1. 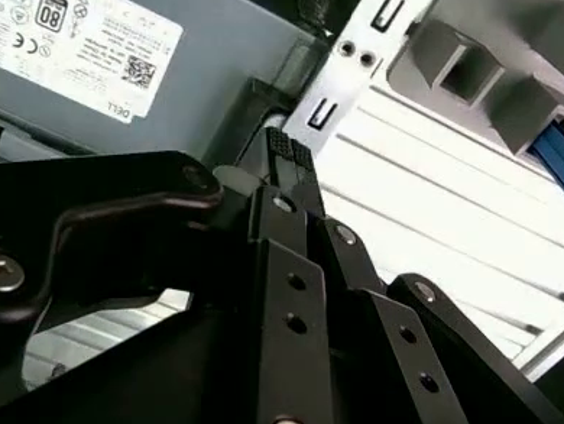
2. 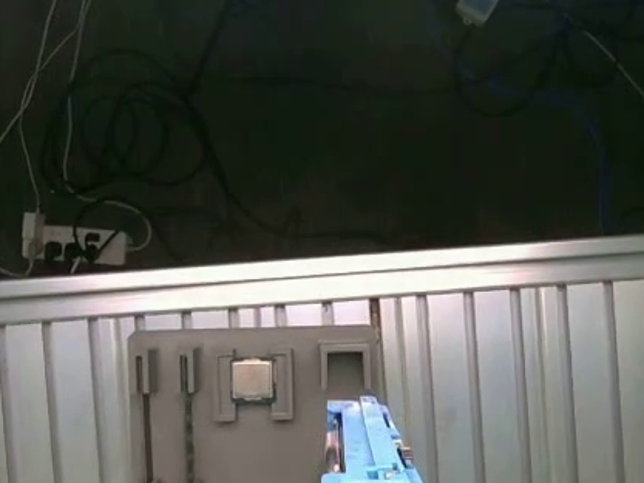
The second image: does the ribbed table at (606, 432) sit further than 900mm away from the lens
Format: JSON {"answer": false}
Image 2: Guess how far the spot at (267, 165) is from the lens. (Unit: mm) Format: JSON {"answer_mm": 1369}
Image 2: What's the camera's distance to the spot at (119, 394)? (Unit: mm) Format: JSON {"answer_mm": 508}
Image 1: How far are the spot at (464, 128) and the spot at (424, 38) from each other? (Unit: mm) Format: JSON {"answer_mm": 71}
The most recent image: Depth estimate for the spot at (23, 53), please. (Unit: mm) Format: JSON {"answer_mm": 1418}
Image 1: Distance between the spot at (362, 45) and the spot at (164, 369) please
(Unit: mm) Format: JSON {"answer_mm": 133}
